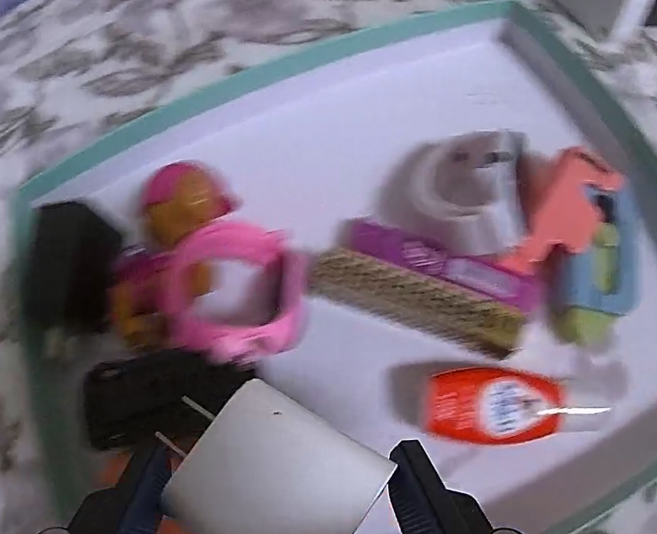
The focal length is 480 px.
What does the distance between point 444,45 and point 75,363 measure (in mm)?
249

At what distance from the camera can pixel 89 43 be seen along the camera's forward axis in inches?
11.11

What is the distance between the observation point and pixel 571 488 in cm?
15.4

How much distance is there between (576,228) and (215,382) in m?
0.15

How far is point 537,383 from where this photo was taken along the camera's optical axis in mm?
153

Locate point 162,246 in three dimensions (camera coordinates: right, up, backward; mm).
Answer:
(-65, 9, -178)

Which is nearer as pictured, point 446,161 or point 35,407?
point 35,407

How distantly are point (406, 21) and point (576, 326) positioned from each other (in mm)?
163

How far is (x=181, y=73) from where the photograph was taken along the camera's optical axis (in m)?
0.26

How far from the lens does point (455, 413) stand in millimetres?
151

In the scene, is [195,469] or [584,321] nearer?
[195,469]

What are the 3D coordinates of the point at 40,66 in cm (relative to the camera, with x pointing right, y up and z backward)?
(-20.3, 15.5, -27.9)

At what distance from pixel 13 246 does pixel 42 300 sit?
0.165 ft

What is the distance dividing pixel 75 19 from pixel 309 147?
0.25 m

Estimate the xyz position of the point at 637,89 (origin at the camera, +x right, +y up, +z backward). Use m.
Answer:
(0.189, 0.112, -0.230)

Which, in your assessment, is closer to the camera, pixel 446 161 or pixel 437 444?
pixel 437 444

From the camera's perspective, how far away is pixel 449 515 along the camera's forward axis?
3.16 inches

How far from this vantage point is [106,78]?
26.5 centimetres

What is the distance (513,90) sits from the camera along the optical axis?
228 millimetres

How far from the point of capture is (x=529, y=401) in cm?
15.0

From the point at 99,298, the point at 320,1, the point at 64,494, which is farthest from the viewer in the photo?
the point at 320,1

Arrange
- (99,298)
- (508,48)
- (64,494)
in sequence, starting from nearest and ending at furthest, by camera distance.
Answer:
(64,494)
(99,298)
(508,48)

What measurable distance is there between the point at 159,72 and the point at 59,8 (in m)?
0.17
